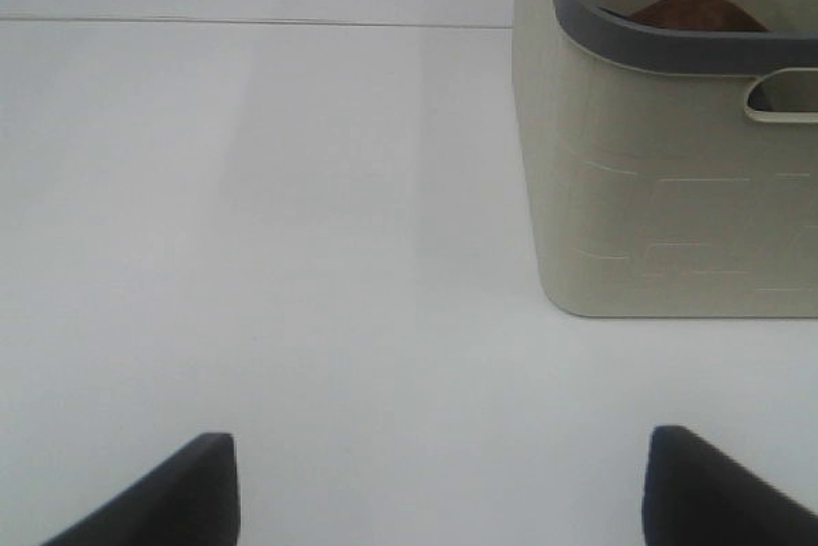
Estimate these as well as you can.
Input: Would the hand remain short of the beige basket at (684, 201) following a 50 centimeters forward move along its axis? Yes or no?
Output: no
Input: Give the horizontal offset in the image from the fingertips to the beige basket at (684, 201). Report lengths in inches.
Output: My estimate is 5.2 inches right.
